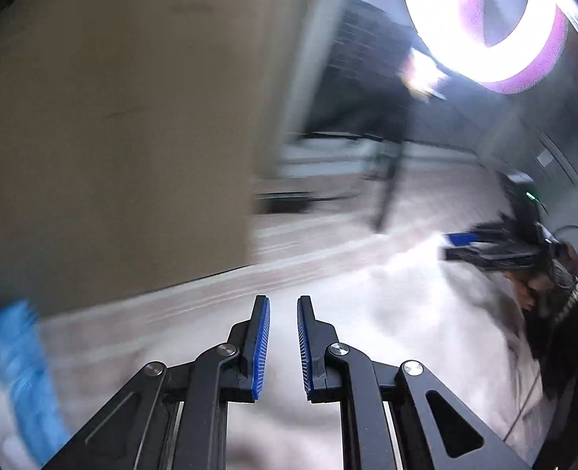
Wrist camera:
> What's the camera depth reading for the surface at (212, 389)? Round it.
approximately 2 in
> How much more depth does the surface at (448, 193) have than the surface at (448, 356)? Round it.
approximately 10 in
> Estimate, in the real 3D scene, the distance from the surface at (210, 359) to the surface at (448, 356). Round it.
approximately 9 in
> Tell me the distance from the viewpoint to the surface at (235, 431). Round it.
approximately 4 in
